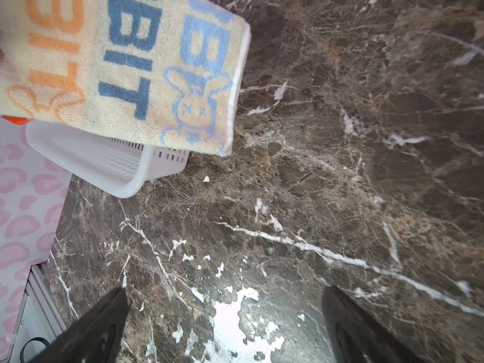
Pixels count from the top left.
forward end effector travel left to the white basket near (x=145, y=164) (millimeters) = 128
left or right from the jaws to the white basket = left
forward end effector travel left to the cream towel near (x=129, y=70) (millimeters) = 134
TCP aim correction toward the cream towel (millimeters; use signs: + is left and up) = [+78, +89]
